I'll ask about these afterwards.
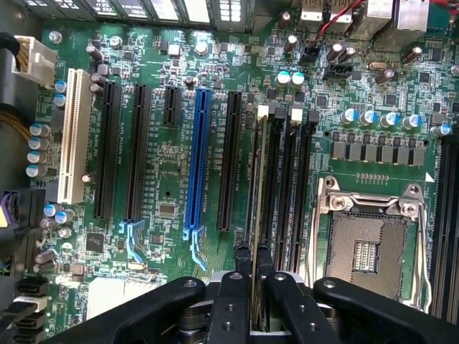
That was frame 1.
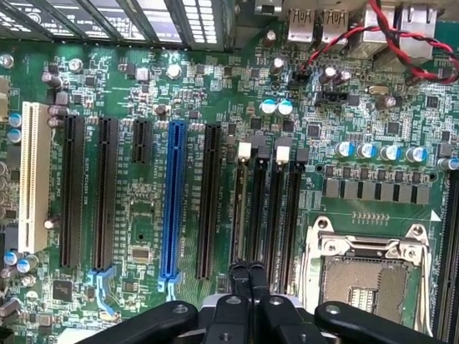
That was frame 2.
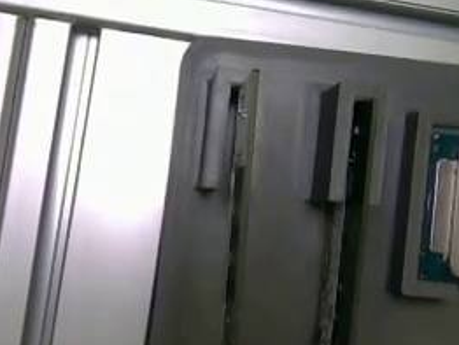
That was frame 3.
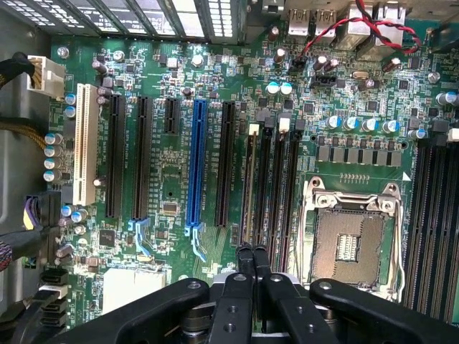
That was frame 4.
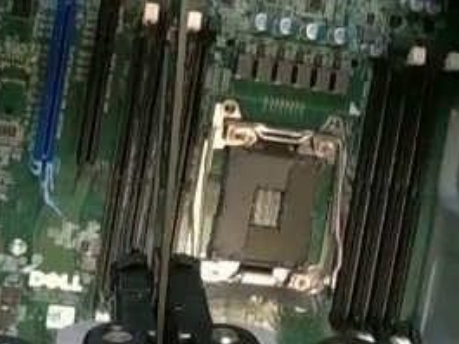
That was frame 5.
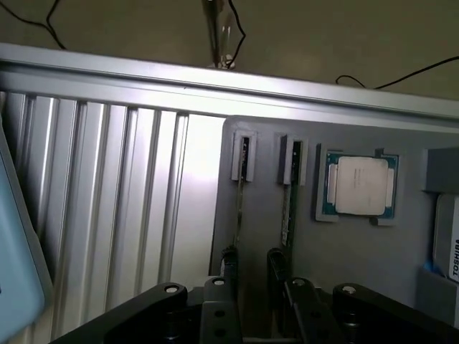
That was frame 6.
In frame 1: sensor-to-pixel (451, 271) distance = 18 cm
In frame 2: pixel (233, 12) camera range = 15 cm
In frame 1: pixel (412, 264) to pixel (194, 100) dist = 18 cm
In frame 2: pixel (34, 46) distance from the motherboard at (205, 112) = 11 cm
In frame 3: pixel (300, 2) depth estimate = 24 cm
